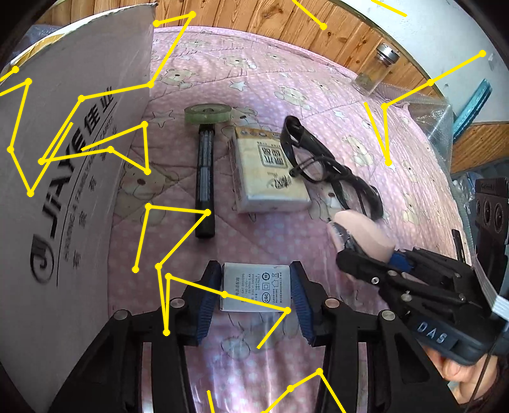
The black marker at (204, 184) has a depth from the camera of 14.0 cm.
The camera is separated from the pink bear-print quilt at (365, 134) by 28.5 cm.
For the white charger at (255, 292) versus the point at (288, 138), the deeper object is the point at (288, 138).
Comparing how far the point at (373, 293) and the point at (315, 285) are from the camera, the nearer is the point at (315, 285).
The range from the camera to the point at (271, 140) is 16.0 cm.
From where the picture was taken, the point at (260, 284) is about 11.4 cm away.
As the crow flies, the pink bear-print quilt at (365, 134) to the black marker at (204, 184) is 30.2 cm.
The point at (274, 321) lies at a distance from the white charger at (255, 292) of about 3.3 cm.
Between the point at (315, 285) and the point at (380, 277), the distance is 5.9 cm.
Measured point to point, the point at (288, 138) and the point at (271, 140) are 1.9 cm apart.
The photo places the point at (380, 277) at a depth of 11.2 cm.
